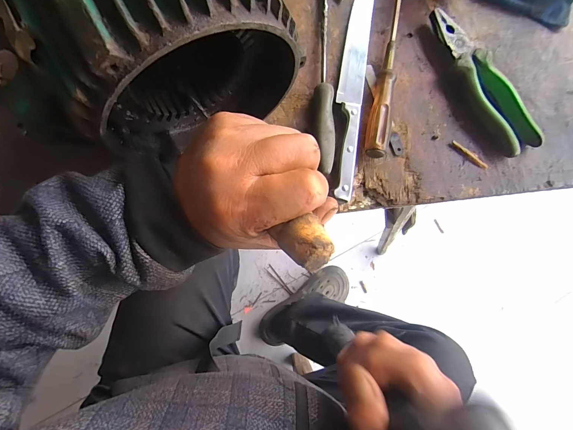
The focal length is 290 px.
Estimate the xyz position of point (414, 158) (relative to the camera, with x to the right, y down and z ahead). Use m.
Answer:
(0.153, -0.067, 0.349)

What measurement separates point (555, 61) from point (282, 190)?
0.454 meters

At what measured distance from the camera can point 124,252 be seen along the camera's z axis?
187mm

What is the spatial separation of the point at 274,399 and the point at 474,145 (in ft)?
1.156

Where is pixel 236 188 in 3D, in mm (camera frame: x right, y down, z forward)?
(-27, -14, 159)

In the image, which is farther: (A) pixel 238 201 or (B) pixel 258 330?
(B) pixel 258 330

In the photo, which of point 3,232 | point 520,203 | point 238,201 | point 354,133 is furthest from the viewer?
point 520,203

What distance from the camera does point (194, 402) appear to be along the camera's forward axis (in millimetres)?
209

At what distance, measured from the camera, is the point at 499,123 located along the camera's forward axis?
0.339 meters

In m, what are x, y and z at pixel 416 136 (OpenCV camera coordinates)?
(0.156, -0.095, 0.353)

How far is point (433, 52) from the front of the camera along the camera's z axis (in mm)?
367

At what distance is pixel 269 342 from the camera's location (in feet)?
2.755

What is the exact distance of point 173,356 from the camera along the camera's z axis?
1.290 ft

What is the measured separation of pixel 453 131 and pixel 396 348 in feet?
0.911

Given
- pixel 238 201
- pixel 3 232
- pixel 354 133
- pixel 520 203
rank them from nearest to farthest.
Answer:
pixel 238 201, pixel 3 232, pixel 354 133, pixel 520 203

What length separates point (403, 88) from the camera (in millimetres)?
359

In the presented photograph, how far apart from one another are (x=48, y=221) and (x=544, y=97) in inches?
20.90

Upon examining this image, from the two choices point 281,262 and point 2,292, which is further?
point 281,262

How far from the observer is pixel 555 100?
1.212 feet

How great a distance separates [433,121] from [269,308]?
28.03 inches

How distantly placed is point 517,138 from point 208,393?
16.13 inches

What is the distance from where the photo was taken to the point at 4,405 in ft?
0.618
